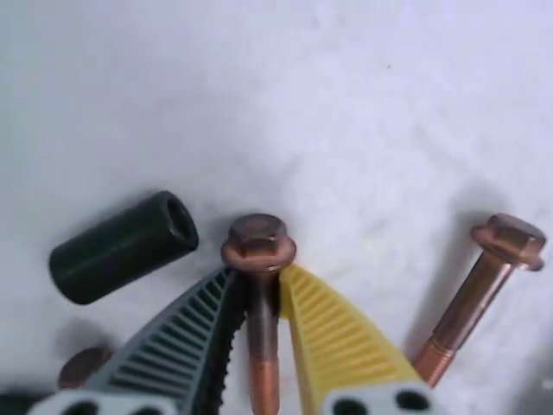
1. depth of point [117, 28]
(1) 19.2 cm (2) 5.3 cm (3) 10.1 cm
3
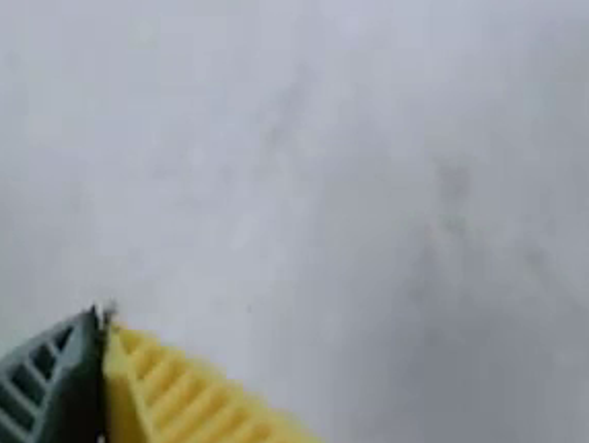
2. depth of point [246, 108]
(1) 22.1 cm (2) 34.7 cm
1
